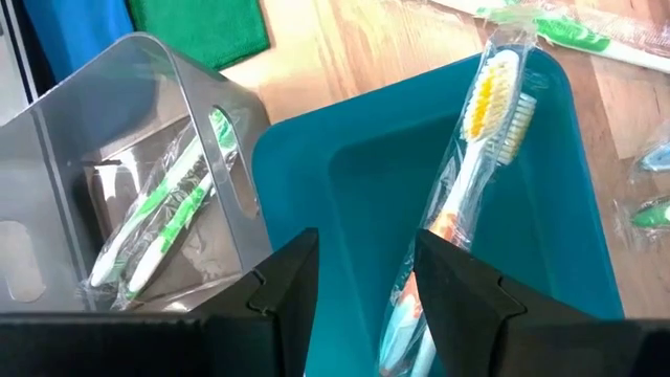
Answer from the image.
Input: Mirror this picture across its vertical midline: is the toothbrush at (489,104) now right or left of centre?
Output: Left
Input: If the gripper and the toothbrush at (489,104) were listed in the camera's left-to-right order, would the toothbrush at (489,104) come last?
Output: Yes
